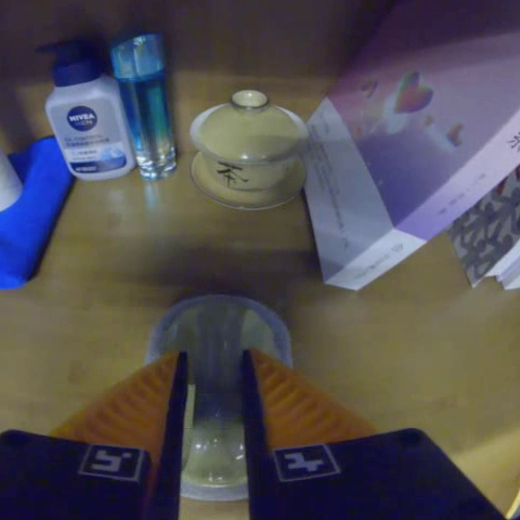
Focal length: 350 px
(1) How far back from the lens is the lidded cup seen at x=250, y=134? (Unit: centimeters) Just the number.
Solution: 22.0
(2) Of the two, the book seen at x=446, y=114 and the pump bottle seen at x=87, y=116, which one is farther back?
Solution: pump bottle
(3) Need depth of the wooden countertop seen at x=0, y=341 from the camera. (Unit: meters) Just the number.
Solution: 0.178
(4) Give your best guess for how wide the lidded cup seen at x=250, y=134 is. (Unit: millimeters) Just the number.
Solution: 71
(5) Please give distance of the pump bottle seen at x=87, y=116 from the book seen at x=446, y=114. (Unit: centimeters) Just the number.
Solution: 22.7
